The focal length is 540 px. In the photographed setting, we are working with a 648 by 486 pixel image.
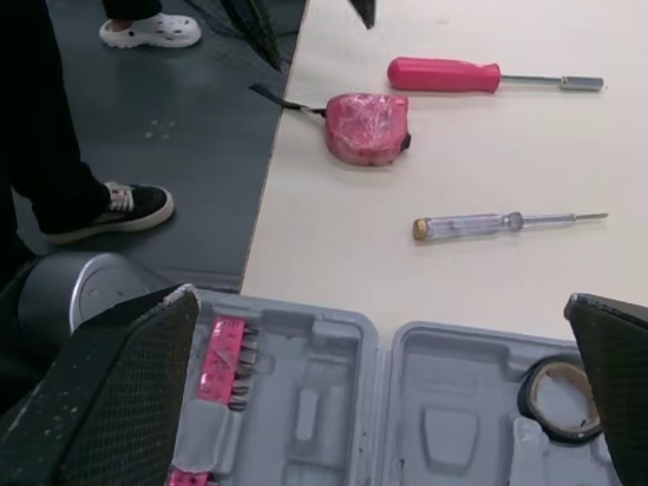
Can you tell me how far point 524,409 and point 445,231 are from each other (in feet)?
0.383

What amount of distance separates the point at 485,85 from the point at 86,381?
0.410m

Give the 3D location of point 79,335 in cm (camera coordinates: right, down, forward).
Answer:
(-3.2, 1.2, 7.1)

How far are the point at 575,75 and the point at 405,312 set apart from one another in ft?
0.898

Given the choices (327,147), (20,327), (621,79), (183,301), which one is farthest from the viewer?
(621,79)

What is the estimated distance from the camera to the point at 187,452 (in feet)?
0.794

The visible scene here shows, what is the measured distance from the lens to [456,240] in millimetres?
340

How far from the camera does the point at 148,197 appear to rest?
1.201 m

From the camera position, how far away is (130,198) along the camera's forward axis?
3.876 ft

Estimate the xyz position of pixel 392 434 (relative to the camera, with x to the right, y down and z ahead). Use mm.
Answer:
(32, 91, 252)

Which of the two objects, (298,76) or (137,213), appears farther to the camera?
(137,213)

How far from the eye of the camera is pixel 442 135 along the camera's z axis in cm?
39.6

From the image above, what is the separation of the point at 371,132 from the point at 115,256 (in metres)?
0.193

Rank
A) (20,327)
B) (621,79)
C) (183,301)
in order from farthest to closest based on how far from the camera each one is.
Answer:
(621,79)
(20,327)
(183,301)

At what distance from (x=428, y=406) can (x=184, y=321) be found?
0.659 feet

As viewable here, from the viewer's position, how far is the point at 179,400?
91mm

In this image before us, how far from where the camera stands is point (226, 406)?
0.840 ft

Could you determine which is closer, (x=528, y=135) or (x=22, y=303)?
(x=22, y=303)

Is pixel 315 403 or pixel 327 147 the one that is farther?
pixel 327 147

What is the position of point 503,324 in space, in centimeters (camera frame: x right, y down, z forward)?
(10.3, 4.7, 30.5)

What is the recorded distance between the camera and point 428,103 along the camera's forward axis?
41.8 centimetres

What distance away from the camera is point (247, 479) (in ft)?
0.806
